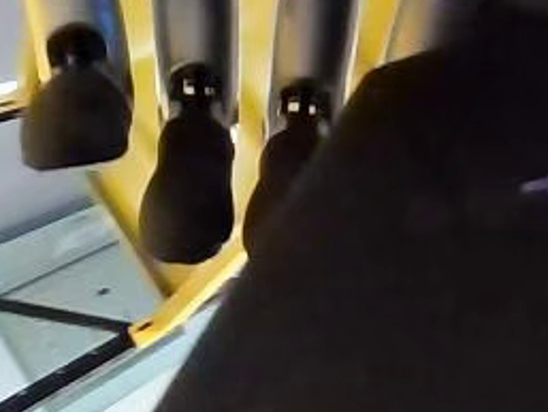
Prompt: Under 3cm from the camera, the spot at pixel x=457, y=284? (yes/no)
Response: No

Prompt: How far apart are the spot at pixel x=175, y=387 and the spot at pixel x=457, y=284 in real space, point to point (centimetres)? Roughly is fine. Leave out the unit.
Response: 3

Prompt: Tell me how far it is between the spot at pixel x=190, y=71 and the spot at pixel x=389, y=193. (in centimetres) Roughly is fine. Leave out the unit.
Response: 8

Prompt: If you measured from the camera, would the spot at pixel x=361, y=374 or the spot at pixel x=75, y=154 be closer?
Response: spot at pixel x=361, y=374

